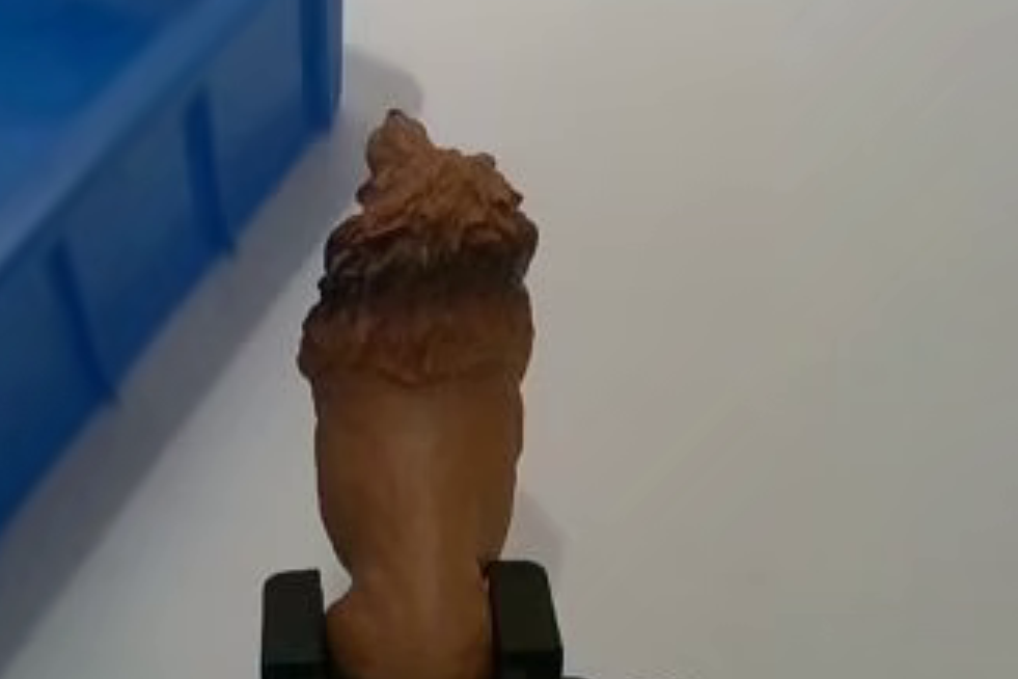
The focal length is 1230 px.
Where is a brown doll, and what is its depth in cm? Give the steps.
Location: (415, 341)
Edges: (319, 479), (511, 497)
Span in the image = sqrt((511 - 319)**2 + (497 - 479)**2) = 193 px
Actual span ~ 2.6 cm
Distance = focal length * actual span / span in the image = 1230 * 2.6 / 193 = 16.6 cm
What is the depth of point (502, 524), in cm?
16.9
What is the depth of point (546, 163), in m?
0.306
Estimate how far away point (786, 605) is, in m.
0.230
